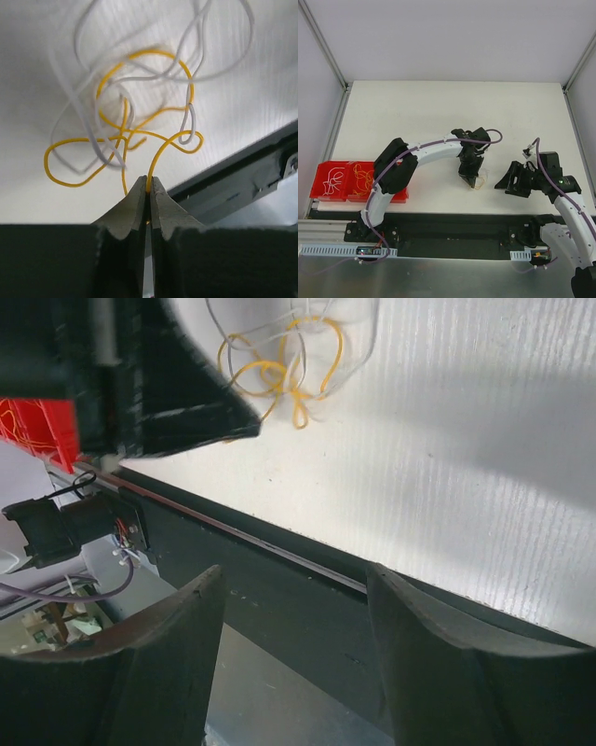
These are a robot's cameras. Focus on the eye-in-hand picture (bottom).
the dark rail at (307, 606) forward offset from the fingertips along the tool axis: 6.8 centimeters
